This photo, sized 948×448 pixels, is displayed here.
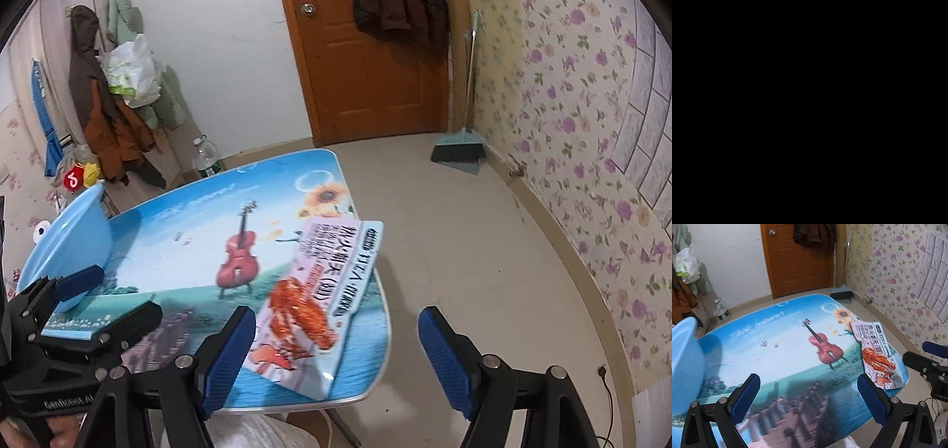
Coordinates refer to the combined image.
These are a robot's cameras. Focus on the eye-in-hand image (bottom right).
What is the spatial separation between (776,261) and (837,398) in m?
1.522

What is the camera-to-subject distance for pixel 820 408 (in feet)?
0.463

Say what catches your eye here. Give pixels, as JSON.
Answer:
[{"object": "blue basin", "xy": [674, 369]}]

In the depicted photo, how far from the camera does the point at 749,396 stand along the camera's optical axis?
0.081m

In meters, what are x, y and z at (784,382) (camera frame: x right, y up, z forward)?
(-0.039, -0.072, 0.173)

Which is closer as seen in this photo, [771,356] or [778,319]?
[771,356]

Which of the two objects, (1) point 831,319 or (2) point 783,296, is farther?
(2) point 783,296

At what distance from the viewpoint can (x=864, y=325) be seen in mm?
239

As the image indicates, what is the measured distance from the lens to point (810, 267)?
1.423 metres

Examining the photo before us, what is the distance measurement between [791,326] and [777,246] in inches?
53.45

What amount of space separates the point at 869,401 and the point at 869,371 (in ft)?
0.321

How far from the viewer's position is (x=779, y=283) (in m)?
1.429

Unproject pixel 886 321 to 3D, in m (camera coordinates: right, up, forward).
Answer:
(0.802, 0.165, 1.056)

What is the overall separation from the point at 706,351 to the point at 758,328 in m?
0.168

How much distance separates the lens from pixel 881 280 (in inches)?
37.71

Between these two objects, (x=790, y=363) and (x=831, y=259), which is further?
(x=831, y=259)

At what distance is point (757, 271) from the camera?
1.210 meters

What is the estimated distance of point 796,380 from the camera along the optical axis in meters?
0.175
